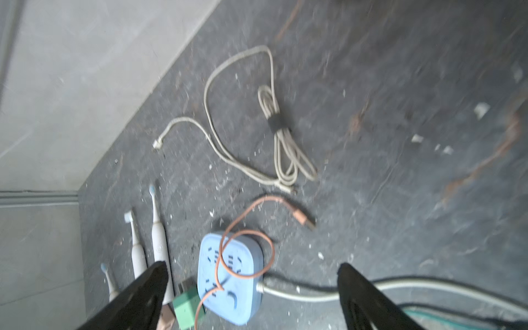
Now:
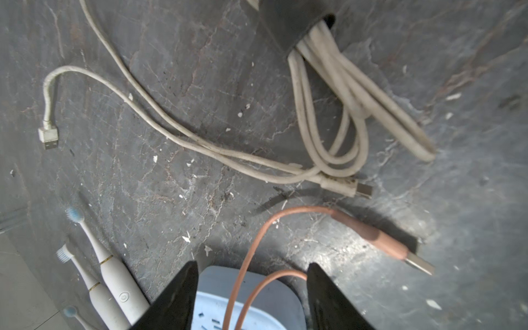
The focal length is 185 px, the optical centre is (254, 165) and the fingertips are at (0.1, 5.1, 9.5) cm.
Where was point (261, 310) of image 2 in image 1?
[241, 243]
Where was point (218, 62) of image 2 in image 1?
[251, 132]
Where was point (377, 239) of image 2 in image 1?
[295, 211]
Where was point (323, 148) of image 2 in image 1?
[281, 171]
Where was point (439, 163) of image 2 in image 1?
[322, 186]
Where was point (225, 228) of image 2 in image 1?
[234, 208]
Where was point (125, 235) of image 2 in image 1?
[174, 209]
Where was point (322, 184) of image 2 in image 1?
[280, 187]
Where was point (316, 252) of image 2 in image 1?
[275, 225]
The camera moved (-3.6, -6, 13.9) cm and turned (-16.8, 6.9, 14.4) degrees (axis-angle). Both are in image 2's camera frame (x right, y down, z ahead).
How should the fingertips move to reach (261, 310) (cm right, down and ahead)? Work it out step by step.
Same point in image 1: (241, 243)
Lens distortion: small
Without the rotation = (241, 243) rotated by (16.8, -6.9, -14.4) degrees = (232, 189)
Disparity in y = 189 − 310 = -121 px
Pixels from centre = 189 − 165 = 24 px
Depth = (focal length × move down − pixels from centre × move ahead) / disparity = (185 × (-6) − 24 × 13.9) / (-121) = (-1110 − 333.6) / (-121) = -1443.6 / (-121) = 11.9 cm
Right of the camera ≈ 0.4 cm
Down from the camera ≈ 8.7 cm
Offset = (right, down, depth) − fingertips = (0.4, 8.7, 11.9) − (0.1, 5.1, 9.5) = (0.3, 3.6, 2.4) cm
Would the fingertips close on that exact spot? no
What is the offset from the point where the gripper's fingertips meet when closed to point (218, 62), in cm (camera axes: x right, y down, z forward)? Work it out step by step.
Same point in image 1: (251, 132)
Lens distortion: small, but non-square pixels can throw off triangulation
Depth ≈ 11.5 cm
Right of the camera ≈ -2.2 cm
Down from the camera ≈ -6.0 cm
Offset = (right, down, depth) − fingertips = (-2.2, -6.0, 11.5) − (0.1, 5.1, 9.5) = (-2.3, -11.1, 2.0) cm
Would the fingertips close on that exact spot? no
